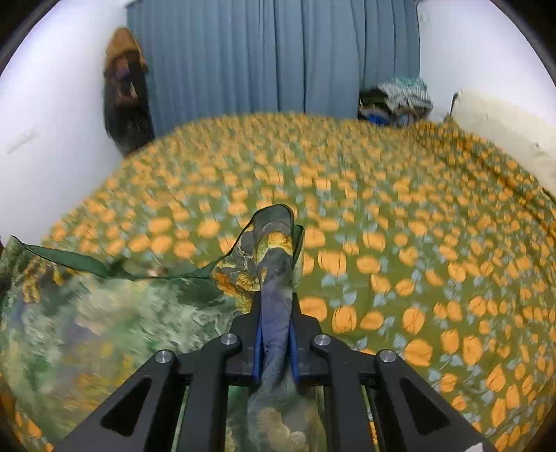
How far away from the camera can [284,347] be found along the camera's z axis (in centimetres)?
7.8

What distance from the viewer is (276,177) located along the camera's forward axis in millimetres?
539

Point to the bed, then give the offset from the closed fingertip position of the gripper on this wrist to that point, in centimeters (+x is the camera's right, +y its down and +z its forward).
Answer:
(399, 243), offset (23.0, -3.1, 21.9)

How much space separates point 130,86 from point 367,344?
2.374 m

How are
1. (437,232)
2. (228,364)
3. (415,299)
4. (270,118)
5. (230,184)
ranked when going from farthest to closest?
(270,118) → (230,184) → (437,232) → (415,299) → (228,364)

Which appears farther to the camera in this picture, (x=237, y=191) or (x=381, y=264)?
(x=237, y=191)

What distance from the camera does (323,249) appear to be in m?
0.343

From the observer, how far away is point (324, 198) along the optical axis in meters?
0.470

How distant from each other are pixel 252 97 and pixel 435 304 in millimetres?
2178

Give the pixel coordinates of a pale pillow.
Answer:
(503,125)

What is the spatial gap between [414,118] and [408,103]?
0.171m

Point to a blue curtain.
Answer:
(278, 56)

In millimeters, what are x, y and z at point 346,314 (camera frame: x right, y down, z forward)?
(93, 94, 252)

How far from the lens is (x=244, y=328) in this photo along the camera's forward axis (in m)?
0.080

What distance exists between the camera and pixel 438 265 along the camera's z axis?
301mm

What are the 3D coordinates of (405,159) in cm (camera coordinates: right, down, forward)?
(53.8, -33.5, 71.3)

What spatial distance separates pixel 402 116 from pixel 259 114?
139.2 cm

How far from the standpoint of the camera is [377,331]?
227 mm

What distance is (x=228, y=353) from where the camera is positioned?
0.067 m

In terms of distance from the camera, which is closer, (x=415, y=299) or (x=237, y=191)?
(x=415, y=299)
